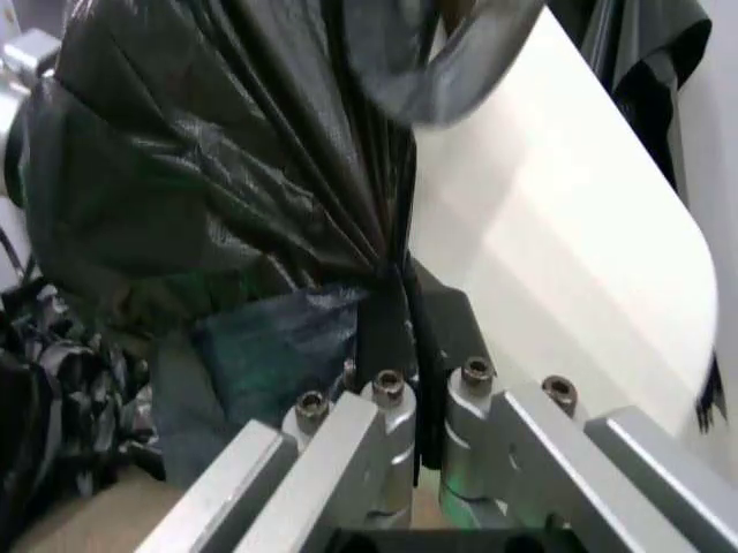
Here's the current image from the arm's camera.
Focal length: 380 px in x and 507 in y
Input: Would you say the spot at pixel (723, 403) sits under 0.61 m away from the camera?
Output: Yes
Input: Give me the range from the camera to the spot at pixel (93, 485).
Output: 0.711 m
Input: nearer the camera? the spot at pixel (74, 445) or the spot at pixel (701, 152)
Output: The spot at pixel (701, 152)
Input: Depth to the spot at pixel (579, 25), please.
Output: 0.345 m
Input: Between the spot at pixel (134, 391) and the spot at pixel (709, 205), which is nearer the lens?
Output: The spot at pixel (709, 205)
